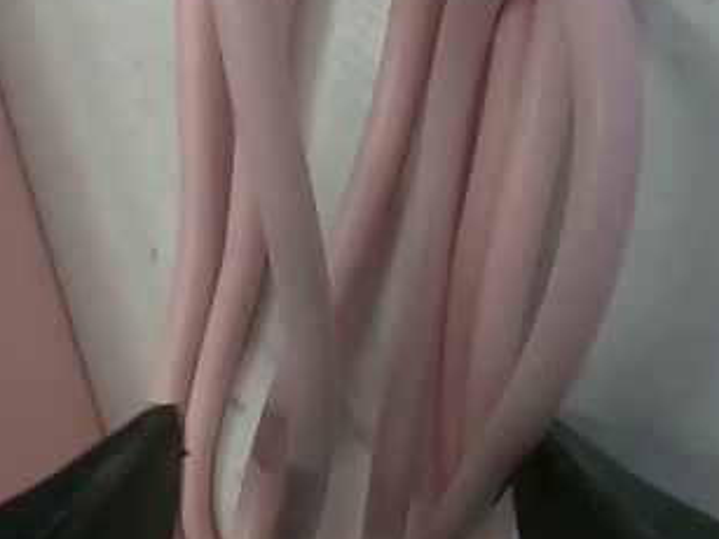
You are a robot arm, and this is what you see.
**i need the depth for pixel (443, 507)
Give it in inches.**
6

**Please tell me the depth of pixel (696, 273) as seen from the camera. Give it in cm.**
14

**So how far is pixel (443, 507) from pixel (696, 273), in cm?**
5

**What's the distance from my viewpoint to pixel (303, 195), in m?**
0.13

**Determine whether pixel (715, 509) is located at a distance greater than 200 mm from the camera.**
No.

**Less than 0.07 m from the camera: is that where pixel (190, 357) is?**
No.

